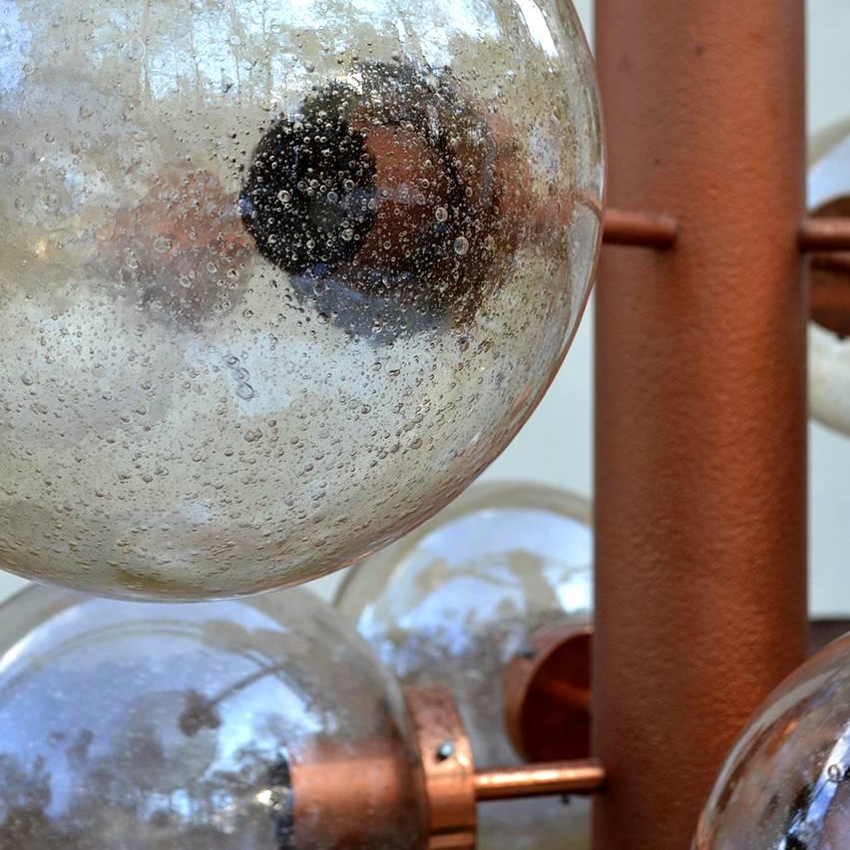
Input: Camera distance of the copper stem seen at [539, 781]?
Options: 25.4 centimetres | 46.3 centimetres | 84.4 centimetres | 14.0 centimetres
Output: 84.4 centimetres
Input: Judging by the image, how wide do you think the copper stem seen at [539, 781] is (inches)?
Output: 0.4 inches
